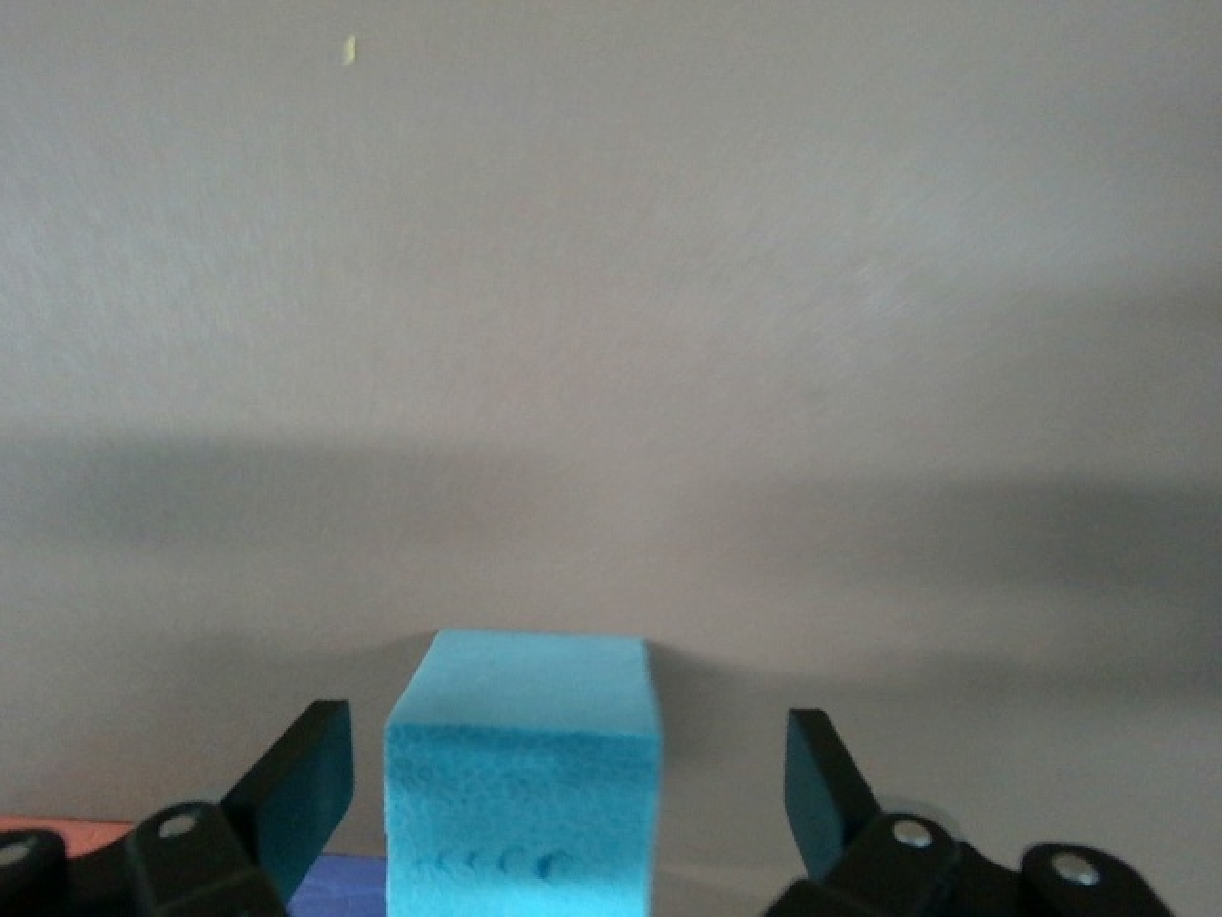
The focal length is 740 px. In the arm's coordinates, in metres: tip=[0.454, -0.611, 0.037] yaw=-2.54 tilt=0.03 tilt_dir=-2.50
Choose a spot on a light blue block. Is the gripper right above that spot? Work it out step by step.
Light blue block: pixel (524, 736)
Spot straight below the gripper: (570, 746)
Error right in the image ~ -0.008 m
Error up in the image ~ 0.013 m
Image right, in the arm's axes = (cos(yaw), sin(yaw)) = (cos(-2.54), sin(-2.54)) = (-0.824, -0.566)
Image up, in the arm's axes = (-sin(yaw), cos(yaw)) = (0.566, -0.824)
Move = error right * image right + error up * image up = -0.008 * (-0.824, -0.566) + 0.013 * (0.566, -0.824) = (0.014, -0.006) m
Goal = tip + move = (0.454, -0.611) + (0.014, -0.006) = (0.468, -0.617) m
Length of the move = sqrt(0.014**2 + (-0.006)**2) = 0.015 m
Lined up (within 0.02 m)? 0.015 < 0.02, so yes
